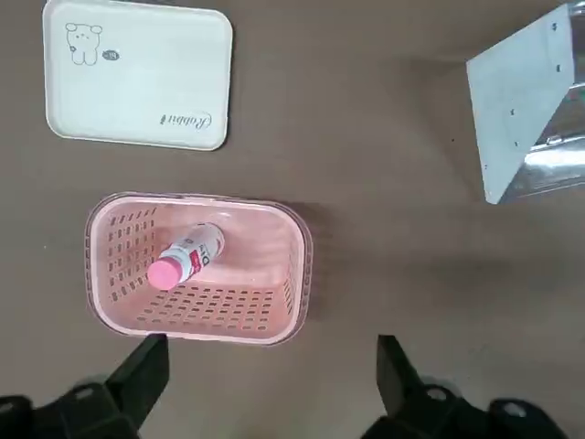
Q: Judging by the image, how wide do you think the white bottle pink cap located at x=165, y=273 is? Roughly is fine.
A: 4 cm
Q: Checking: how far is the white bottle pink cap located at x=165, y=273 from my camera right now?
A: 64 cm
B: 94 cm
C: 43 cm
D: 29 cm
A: C
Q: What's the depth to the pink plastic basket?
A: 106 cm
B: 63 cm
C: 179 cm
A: B
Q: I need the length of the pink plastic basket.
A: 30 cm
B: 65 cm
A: A
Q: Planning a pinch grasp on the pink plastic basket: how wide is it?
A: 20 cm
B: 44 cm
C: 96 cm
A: A
